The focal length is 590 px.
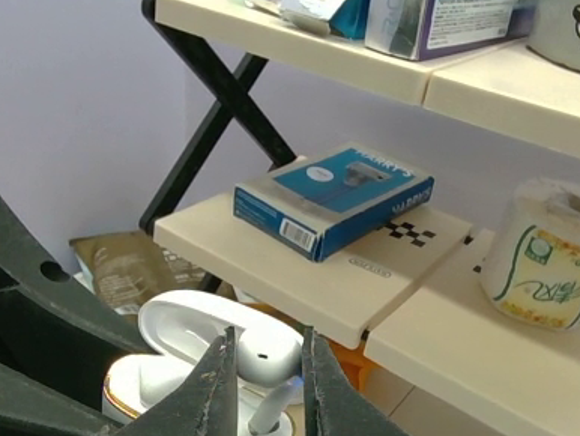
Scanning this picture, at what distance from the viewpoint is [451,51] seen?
0.393m

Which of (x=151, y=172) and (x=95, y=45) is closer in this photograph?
(x=95, y=45)

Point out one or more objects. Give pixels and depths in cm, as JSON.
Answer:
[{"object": "white earbud", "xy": [265, 351], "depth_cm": 14.9}]

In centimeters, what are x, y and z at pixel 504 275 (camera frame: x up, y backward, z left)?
(-4.9, -49.5, -18.1)

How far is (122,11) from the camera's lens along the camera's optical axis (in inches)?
32.28

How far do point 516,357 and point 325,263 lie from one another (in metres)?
0.180

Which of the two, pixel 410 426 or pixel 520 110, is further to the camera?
pixel 410 426

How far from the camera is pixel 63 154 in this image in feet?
2.696

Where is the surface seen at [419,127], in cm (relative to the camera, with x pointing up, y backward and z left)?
(10.9, -72.8, -15.8)

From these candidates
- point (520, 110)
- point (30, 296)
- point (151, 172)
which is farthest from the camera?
point (151, 172)

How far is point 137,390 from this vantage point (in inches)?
5.95

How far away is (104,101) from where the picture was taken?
2.773 feet

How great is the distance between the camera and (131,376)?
0.154m

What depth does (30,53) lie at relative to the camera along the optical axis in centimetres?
73.7

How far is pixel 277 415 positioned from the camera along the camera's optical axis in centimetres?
14.9

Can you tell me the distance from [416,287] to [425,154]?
26.0 centimetres

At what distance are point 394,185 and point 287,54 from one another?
0.251 meters

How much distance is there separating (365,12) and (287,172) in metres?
0.243
